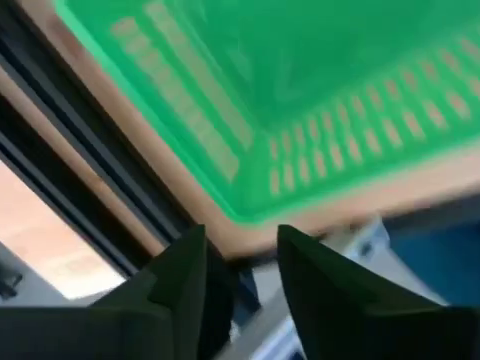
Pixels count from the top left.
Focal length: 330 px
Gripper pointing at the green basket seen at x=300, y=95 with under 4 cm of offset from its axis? nope
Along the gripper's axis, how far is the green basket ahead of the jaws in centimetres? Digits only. 8.1
